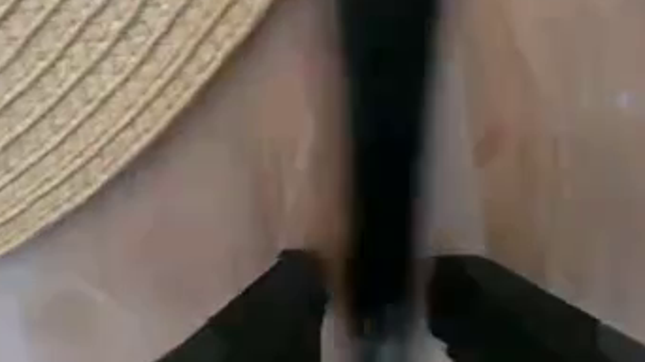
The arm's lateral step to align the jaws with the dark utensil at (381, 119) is 0.1 inches left.
